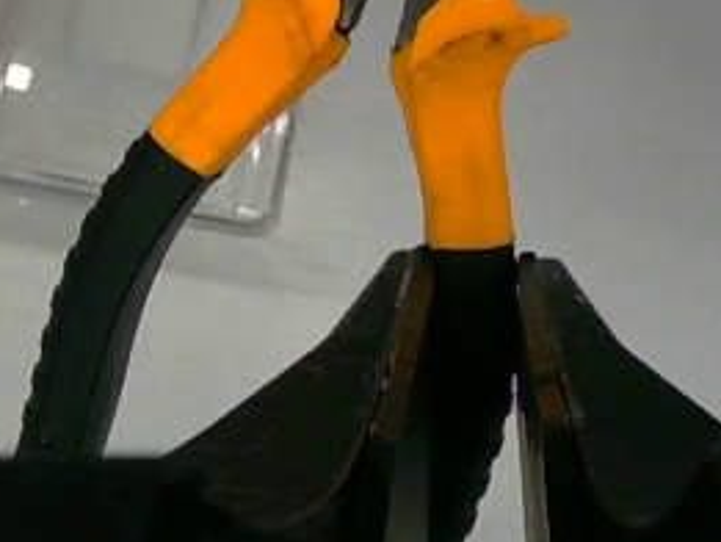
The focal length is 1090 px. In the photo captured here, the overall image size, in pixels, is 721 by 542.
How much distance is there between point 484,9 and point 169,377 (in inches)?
7.53

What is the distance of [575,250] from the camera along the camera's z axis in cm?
32.1

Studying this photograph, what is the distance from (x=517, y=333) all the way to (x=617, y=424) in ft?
0.143

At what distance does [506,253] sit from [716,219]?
220 mm

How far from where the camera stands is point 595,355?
0.102m

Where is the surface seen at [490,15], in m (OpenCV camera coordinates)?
(0.016, -0.031, 0.128)

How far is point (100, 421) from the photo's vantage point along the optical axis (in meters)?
0.159

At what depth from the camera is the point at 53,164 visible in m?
0.290

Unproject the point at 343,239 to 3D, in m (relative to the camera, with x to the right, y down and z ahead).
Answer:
(-0.004, -0.009, 0.307)

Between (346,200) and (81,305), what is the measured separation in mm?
161

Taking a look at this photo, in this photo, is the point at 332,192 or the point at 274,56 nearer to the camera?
the point at 274,56

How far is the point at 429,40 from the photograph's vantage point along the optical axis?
130 millimetres

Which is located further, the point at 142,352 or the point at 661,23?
the point at 661,23

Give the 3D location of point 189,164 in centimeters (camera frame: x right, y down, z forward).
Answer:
(-2.2, -1.4, 14.3)

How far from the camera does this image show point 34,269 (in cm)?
29.1

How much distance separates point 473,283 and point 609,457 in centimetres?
5.4

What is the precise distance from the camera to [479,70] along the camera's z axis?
5.14 inches

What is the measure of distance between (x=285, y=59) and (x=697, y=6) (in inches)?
9.11

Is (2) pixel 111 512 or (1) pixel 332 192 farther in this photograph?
(1) pixel 332 192

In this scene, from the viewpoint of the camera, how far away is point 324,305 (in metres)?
0.307

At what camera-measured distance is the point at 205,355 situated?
30.0cm

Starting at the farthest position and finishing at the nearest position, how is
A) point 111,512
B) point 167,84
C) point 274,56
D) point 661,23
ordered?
1. point 661,23
2. point 167,84
3. point 274,56
4. point 111,512

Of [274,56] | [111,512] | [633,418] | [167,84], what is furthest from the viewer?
[167,84]
